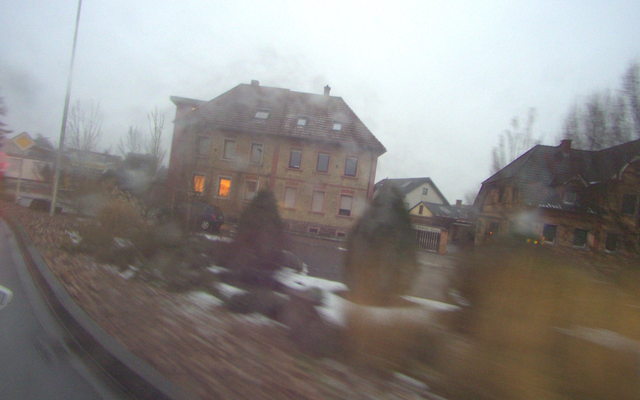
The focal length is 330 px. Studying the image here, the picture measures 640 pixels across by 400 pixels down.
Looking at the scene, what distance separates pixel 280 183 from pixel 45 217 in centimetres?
1671

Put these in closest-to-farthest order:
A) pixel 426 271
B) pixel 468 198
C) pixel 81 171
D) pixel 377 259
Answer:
pixel 426 271 → pixel 377 259 → pixel 468 198 → pixel 81 171

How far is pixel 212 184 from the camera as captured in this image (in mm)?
26759

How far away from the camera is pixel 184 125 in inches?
1046

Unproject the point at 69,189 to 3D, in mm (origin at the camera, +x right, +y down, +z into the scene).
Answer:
(-10387, -759, 13562)

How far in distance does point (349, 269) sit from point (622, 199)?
25.1 ft

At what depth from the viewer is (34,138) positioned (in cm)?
1371

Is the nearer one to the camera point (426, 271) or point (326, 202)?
point (426, 271)

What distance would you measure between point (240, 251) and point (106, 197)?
6600 millimetres

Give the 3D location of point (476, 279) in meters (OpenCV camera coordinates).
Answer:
(2.46, 1.07, 5.21)

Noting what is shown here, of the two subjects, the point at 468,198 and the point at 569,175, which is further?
the point at 468,198

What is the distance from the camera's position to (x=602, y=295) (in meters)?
3.54

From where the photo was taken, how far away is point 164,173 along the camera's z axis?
44.9 ft

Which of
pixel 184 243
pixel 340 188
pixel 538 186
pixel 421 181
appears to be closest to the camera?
pixel 184 243

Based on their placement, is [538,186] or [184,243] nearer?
[184,243]

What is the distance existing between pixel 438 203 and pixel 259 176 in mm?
26452

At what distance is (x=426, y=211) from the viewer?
41586 millimetres

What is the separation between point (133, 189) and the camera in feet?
43.9

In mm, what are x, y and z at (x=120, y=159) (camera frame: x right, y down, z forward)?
(-8105, -1942, 13291)

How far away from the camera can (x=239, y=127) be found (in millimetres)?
26271

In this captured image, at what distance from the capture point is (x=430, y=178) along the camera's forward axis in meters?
48.4

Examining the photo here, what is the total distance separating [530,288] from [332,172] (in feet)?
74.2

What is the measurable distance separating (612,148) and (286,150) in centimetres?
2120
